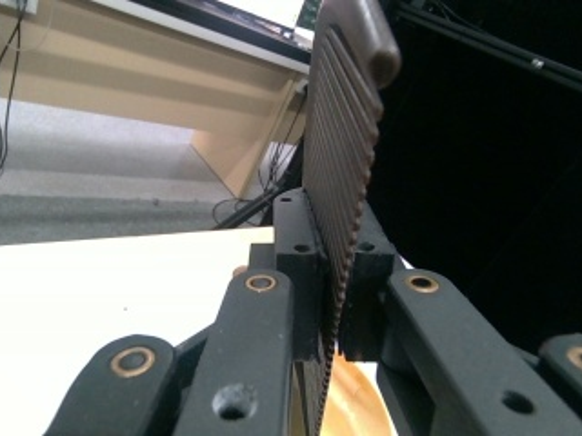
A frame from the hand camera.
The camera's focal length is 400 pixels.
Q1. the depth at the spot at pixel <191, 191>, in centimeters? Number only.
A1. 181

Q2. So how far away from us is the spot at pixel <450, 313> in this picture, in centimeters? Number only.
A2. 7

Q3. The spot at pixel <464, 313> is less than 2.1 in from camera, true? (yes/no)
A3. no

